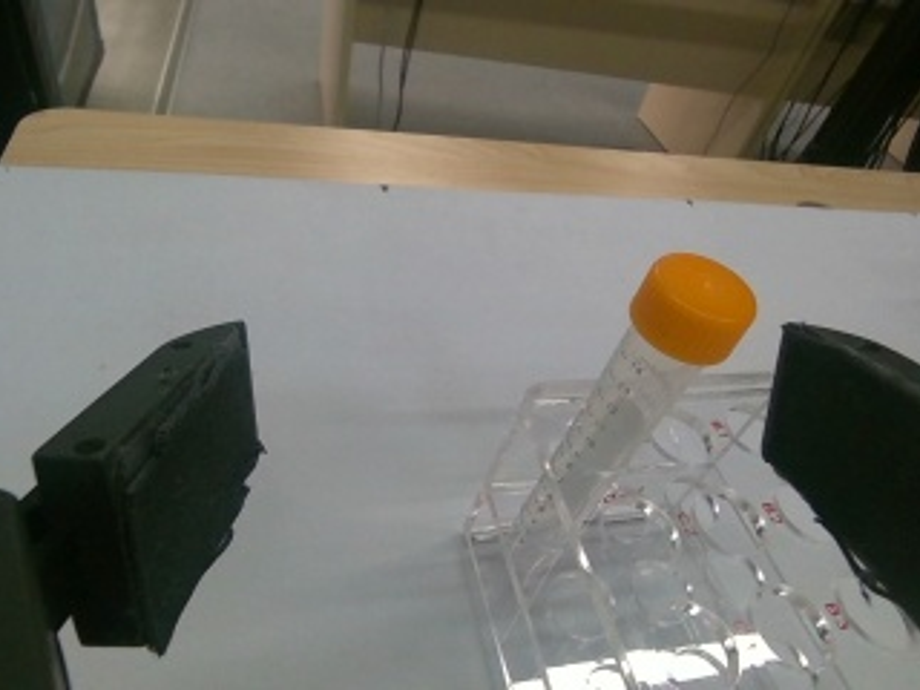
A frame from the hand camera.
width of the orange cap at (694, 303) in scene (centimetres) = 2.0
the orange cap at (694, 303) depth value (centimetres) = 11.1
